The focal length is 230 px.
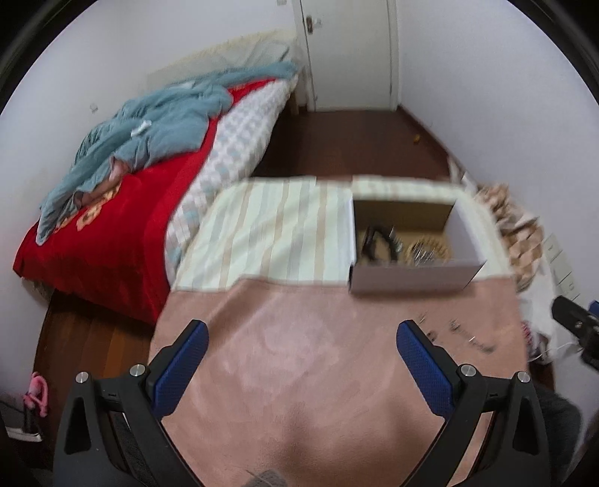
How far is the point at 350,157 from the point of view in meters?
1.34

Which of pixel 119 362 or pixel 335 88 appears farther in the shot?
pixel 335 88

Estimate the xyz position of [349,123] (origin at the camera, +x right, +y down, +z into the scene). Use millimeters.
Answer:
(418, -1124, 1715)

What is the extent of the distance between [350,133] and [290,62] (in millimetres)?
814

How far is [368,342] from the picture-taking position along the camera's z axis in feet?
0.85

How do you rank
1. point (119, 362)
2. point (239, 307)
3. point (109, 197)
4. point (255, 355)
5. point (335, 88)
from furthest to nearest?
point (335, 88), point (119, 362), point (109, 197), point (239, 307), point (255, 355)

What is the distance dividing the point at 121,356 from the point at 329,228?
39.73 inches

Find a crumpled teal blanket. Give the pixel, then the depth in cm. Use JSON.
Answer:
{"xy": [157, 131], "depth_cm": 55.3}

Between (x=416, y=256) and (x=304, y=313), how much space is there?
188 millimetres

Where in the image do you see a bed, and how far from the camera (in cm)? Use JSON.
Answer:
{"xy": [112, 232], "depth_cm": 38.2}

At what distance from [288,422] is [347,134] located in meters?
1.78

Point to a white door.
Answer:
[348, 52]

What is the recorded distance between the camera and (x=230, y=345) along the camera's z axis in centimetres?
27.3

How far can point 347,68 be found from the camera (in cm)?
160.6

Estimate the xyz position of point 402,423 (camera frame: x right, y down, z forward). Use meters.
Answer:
(0.115, 0.193, 0.189)

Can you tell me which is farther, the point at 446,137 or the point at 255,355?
the point at 446,137

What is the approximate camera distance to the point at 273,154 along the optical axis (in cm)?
146.4

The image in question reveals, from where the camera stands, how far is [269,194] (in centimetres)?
45.3

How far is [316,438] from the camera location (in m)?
0.20

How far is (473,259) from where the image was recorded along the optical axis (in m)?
0.24
